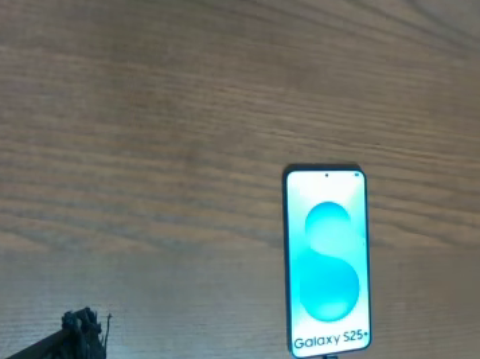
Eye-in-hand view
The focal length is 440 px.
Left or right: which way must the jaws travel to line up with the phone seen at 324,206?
Easy: right.
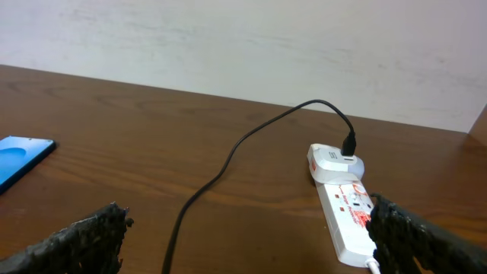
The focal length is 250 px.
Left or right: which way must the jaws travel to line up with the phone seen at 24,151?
Easy: left.
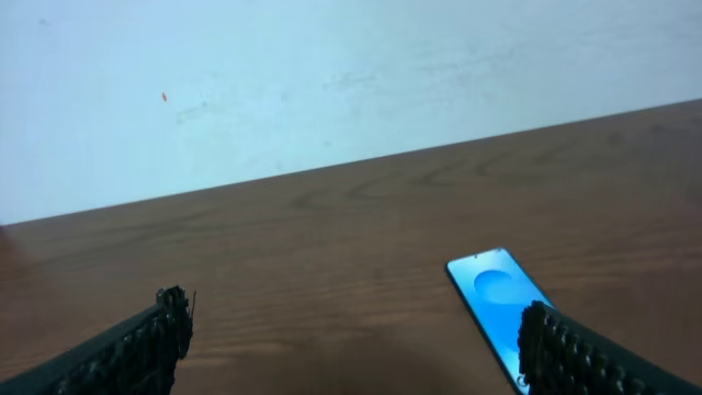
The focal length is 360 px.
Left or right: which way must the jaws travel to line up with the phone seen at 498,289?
Easy: right.
